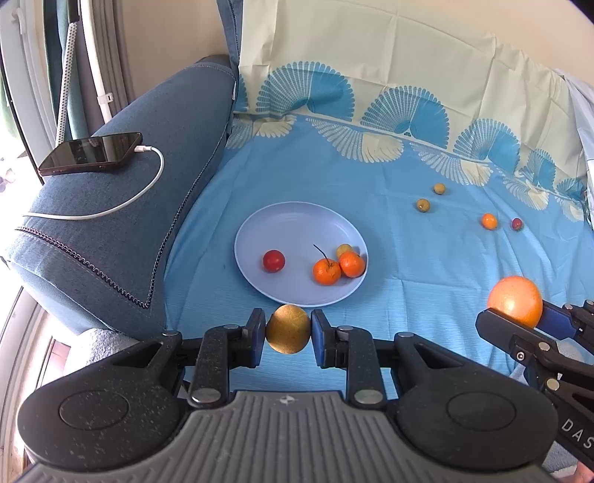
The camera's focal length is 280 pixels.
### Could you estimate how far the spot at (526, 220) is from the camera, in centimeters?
Roughly 54.1 cm from the viewpoint.

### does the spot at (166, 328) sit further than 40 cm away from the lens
No

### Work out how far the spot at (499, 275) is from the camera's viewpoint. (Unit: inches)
16.6 in or so.

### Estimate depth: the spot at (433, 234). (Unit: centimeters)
It's 48.1 cm away.

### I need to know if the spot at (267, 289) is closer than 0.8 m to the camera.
Yes

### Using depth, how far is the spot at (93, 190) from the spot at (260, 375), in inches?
Around 11.6 in.

